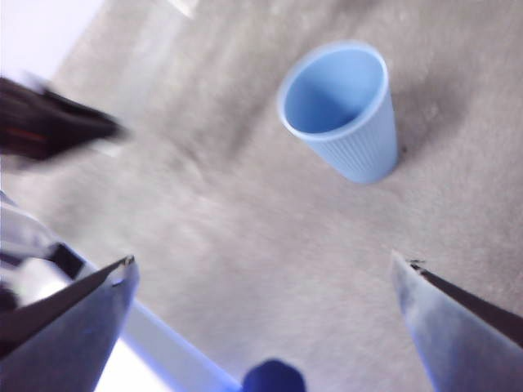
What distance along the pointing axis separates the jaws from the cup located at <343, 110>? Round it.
About 0.23 meters.
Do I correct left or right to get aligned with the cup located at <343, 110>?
It's right for the cup located at <343, 110>.
